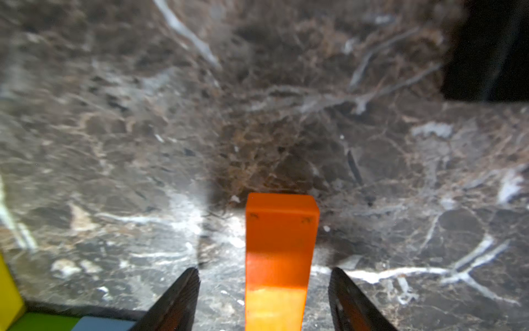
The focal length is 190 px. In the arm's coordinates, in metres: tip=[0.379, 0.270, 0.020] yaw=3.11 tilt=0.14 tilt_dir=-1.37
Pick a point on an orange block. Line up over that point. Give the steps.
Orange block: pixel (280, 251)
Going straight down, the gripper lands at: (263, 274)
Offset right in the image ≈ 0.007 m
Offset up in the image ≈ 0.023 m
Image right, in the arm's axes = (cos(yaw), sin(yaw)) = (cos(3.11), sin(3.11)) = (-1.000, 0.032)
Image up, in the arm's axes = (-sin(yaw), cos(yaw)) = (-0.032, -1.000)
Move = offset right * image right + offset up * image up = 0.007 * (-1.000, 0.032) + 0.023 * (-0.032, -1.000) = (-0.008, -0.023) m
New position = tip + move = (0.379, 0.270) + (-0.008, -0.023) = (0.371, 0.247) m
Length of the move = sqrt((-0.008)^2 + (-0.023)^2) = 0.024 m
Lined up before the move (within 0.02 m)? 0.024 >= 0.02, so no
